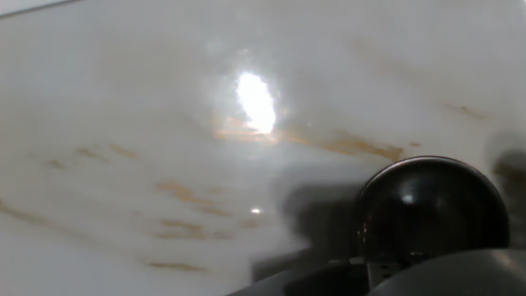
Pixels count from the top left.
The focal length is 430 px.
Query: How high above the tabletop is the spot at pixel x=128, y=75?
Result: It's 0.0 inches up.
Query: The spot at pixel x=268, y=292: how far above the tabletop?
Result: Its height is 4.1 inches.
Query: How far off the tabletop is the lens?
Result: The camera is at 8.6 inches.
